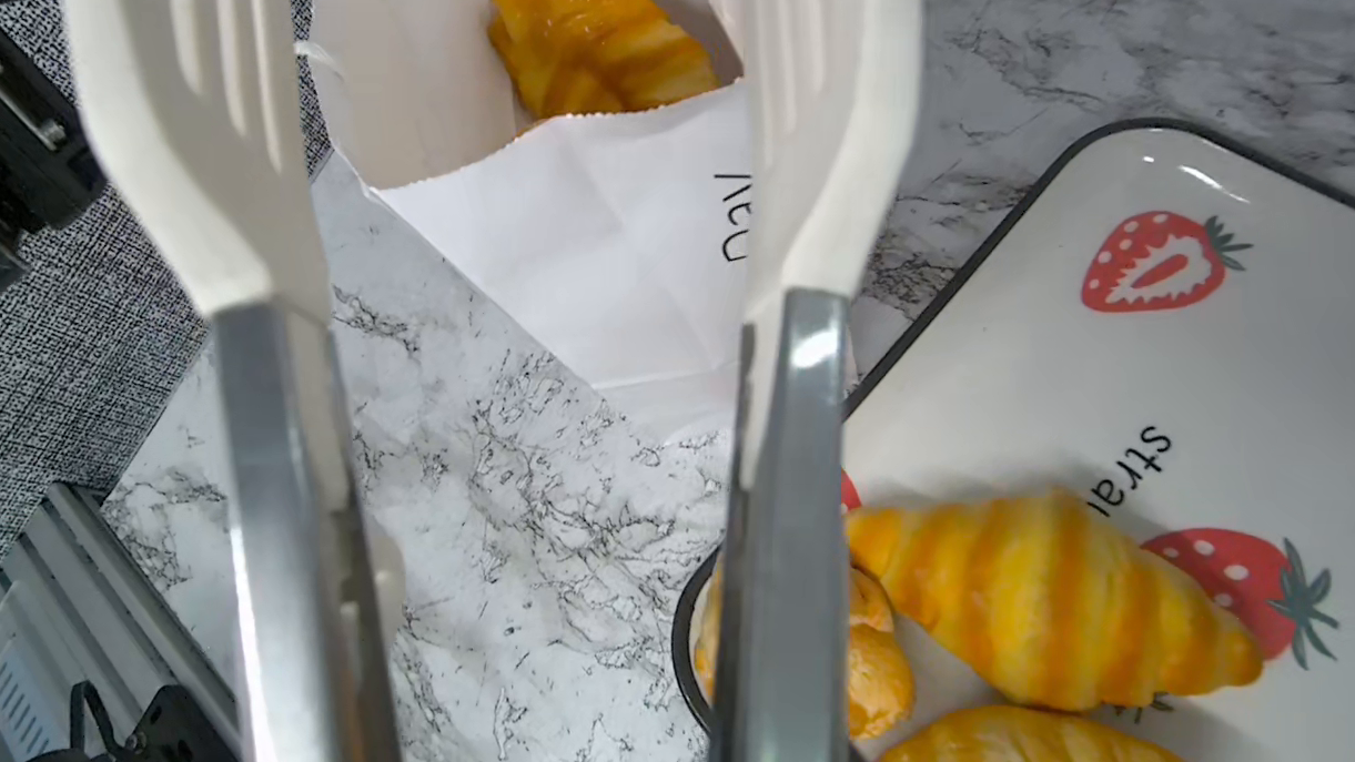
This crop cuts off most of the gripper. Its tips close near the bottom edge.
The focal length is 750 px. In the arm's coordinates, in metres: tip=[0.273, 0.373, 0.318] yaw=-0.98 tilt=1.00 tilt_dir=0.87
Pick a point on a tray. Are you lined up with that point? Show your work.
Tray: pixel (1293, 408)
Spot straight below the gripper: (839, 715)
Error right in the image ≈ 0.201 m
Error up in the image ≈ 0.111 m
Image right, in the arm's axes = (cos(yaw), sin(yaw)) = (cos(-0.98), sin(-0.98)) = (0.557, -0.830)
Image up, in the arm's axes = (-sin(yaw), cos(yaw)) = (0.830, 0.557)
Move = error right × image right + error up × image up = 0.201 × (0.557, -0.830) + 0.111 × (0.830, 0.557) = (0.204, -0.105) m
Goal = tip + move = (0.273, 0.373) + (0.204, -0.105) = (0.477, 0.268) m
Length of the move = √(0.204² + (-0.105)²) = 0.229 m
Lined up (within 0.02 m)? 0.229 ≥ 0.02, so no
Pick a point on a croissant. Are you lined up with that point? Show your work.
Croissant: pixel (1057, 607)
Spot straight below the gripper: (839, 715)
Error right in the image ≈ 0.089 m
Error up in the image ≈ 0.036 m
Image right, in the arm's axes = (cos(yaw), sin(yaw)) = (cos(-0.98), sin(-0.98)) = (0.557, -0.830)
Image up, in the arm's axes = (-sin(yaw), cos(yaw)) = (0.830, 0.557)
Move = error right × image right + error up × image up = 0.089 × (0.557, -0.830) + 0.036 × (0.830, 0.557) = (0.079, -0.054) m
Goal = tip + move = (0.273, 0.373) + (0.079, -0.054) = (0.352, 0.319) m
Length of the move = √(0.079² + (-0.054)²) = 0.096 m
Lined up (within 0.02 m)? 0.096 ≥ 0.02, so no
